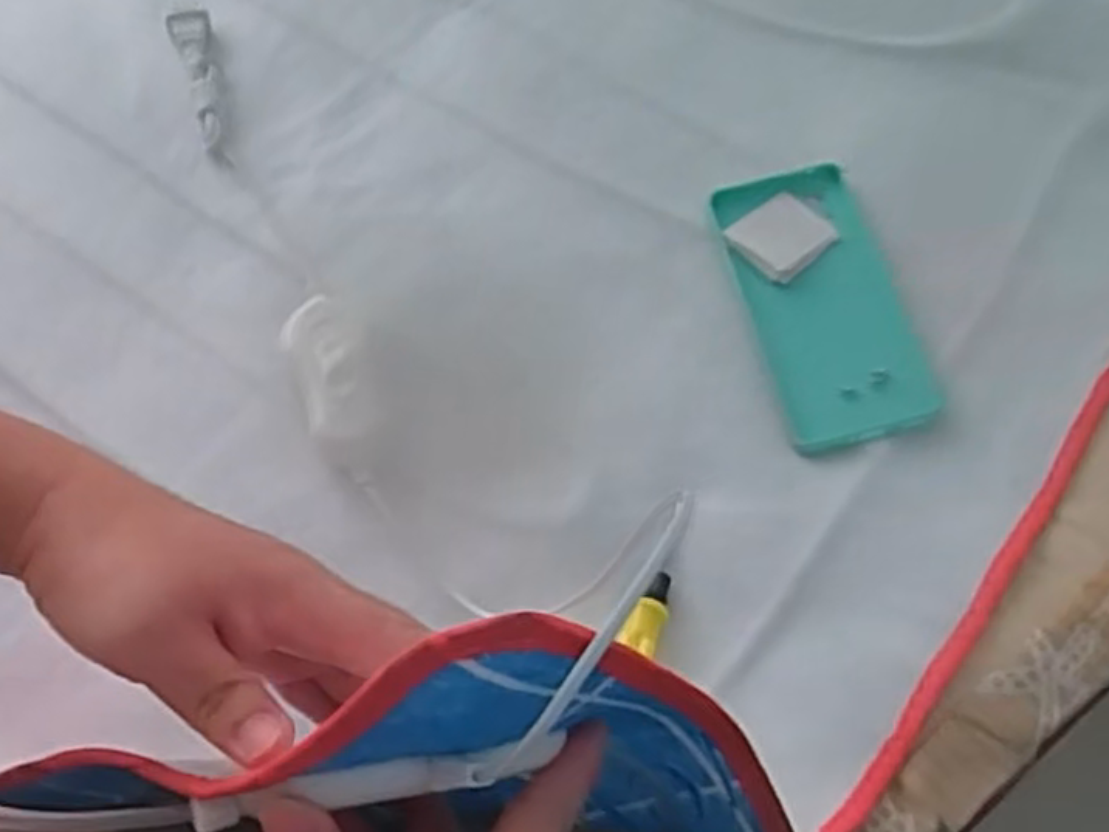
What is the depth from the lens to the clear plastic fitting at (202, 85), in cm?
63.2
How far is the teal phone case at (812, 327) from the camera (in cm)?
56.1
